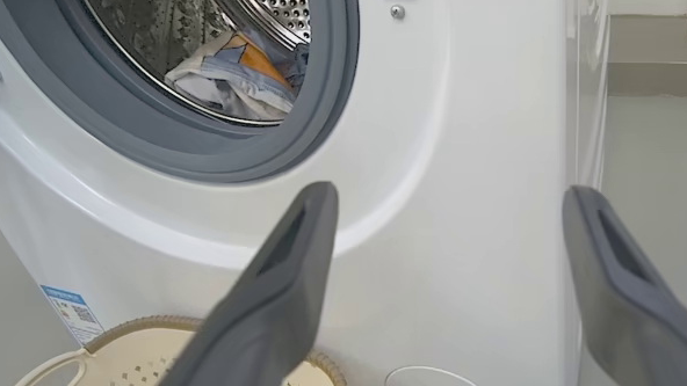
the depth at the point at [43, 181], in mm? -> 525
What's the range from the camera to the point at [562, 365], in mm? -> 403
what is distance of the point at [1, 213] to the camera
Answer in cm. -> 59.3
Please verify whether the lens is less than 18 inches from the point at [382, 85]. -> Yes
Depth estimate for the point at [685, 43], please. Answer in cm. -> 88.4
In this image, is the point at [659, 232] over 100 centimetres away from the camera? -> No
